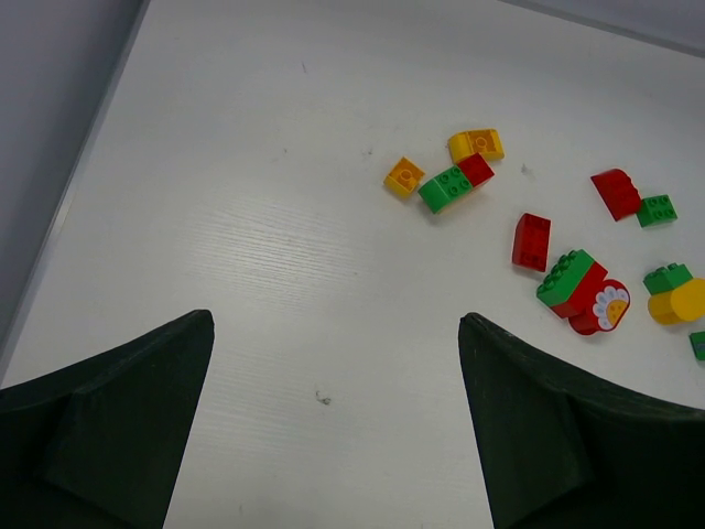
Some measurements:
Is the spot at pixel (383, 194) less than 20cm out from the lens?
No.
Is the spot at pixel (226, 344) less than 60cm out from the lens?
Yes.
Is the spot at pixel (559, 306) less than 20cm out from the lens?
No.
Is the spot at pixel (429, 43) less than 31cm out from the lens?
No.
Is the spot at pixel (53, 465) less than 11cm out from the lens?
Yes.
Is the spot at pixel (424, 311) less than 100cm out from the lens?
Yes.
